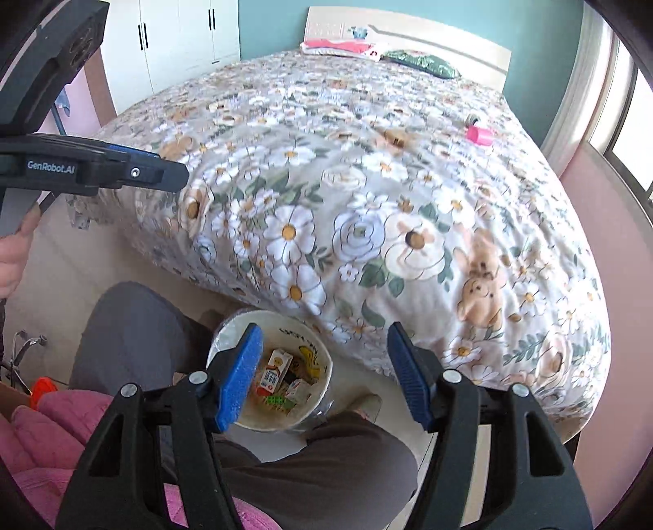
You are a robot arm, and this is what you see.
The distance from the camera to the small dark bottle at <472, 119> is 0.577 metres.
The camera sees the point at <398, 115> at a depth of 0.576 metres.
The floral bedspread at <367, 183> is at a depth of 0.339 metres.
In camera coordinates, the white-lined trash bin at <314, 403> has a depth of 0.411 metres.
